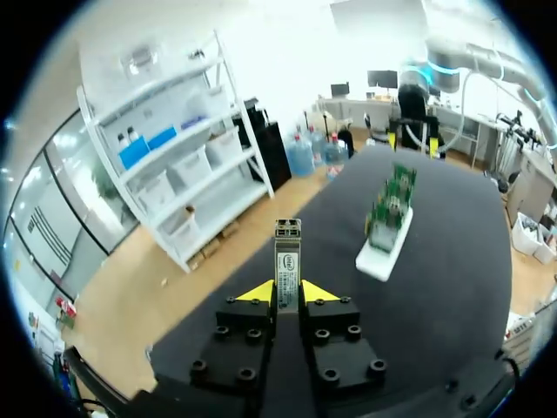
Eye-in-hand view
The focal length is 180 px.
**Question:** Pixel (285, 215) vs the optical module at (286, 259): is the first one nearer the camera? Answer yes or no.
**Answer:** no

**Question:** How far does pixel (220, 127) lie from the point of view of this shot? Measure in m.
**Answer:** approx. 1.71 m

**Question:** Could you estimate how far pixel (358, 67) is from the camera? Measure in m.
**Answer:** approx. 2.18 m

